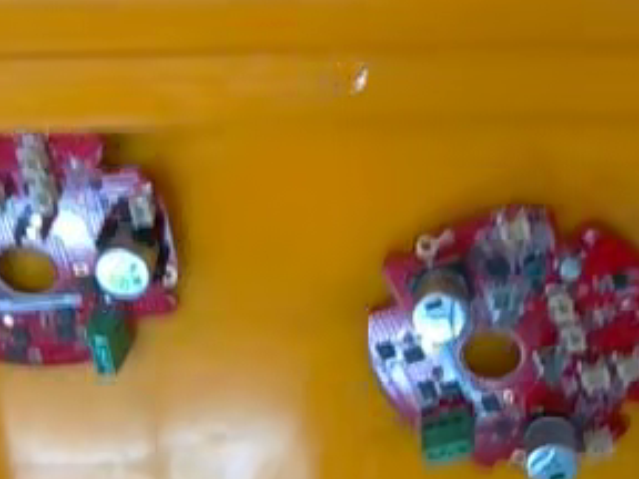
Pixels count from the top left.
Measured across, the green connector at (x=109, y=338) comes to 0.014 metres.
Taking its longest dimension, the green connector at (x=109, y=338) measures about 0.021 metres.
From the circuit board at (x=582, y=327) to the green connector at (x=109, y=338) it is 0.139 metres.
